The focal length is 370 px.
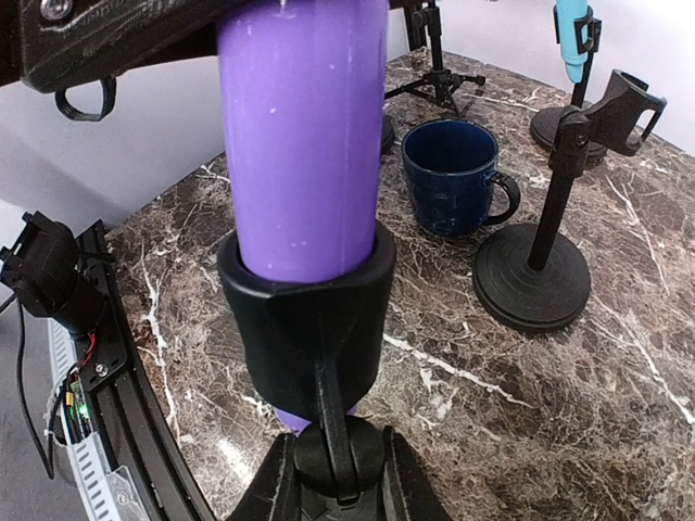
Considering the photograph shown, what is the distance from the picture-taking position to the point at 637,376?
226 millimetres

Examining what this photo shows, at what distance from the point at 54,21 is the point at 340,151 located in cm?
6.6

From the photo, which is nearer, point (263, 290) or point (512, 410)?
point (263, 290)

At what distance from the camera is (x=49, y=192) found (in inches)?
17.53

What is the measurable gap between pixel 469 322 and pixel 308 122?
0.897ft

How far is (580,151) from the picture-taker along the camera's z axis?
0.608 feet

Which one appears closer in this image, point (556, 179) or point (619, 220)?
point (556, 179)

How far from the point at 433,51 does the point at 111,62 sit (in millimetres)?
473

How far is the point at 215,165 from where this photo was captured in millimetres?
535

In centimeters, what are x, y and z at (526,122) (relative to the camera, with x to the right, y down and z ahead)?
(26.2, -19.4, 44.8)

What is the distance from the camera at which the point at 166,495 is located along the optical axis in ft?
0.816

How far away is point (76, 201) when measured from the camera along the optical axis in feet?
1.580

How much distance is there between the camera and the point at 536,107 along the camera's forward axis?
0.465 metres

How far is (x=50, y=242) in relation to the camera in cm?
29.3

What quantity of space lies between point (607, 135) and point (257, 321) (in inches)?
8.88

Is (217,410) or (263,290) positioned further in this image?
(217,410)

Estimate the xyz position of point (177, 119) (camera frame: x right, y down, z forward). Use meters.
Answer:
(-0.249, -0.220, 0.515)

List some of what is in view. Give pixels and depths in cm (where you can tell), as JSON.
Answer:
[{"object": "empty stand", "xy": [543, 272], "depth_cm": 28.3}, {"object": "blue mug", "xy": [451, 175]}]
